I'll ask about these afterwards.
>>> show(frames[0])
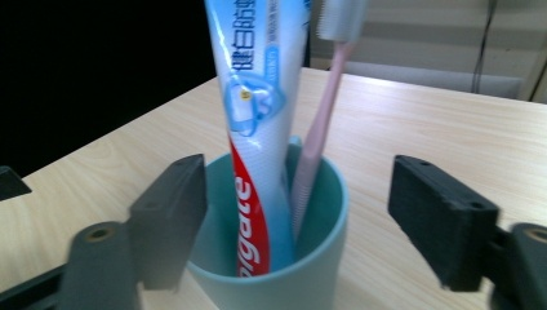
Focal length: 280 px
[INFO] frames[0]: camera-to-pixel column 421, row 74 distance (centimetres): 131.4
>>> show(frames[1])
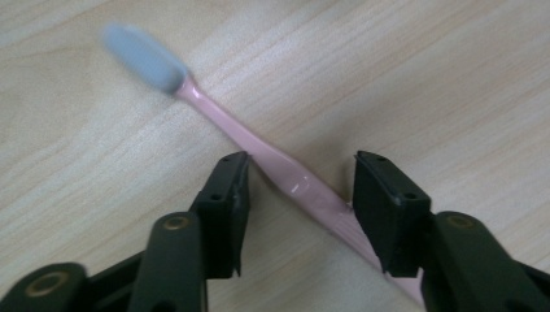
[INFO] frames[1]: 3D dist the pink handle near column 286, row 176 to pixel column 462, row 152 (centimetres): 7.3
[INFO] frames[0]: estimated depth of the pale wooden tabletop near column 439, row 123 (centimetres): 31.8
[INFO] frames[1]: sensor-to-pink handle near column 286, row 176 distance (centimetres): 10.9
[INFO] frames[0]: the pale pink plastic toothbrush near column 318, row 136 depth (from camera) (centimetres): 14.9
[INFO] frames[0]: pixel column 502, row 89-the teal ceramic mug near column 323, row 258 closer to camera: teal ceramic mug near column 323, row 258
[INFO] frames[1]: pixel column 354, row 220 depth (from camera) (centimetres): 11.2
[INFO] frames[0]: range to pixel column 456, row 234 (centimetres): 6.7
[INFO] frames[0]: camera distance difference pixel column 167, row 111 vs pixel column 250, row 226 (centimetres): 32.8
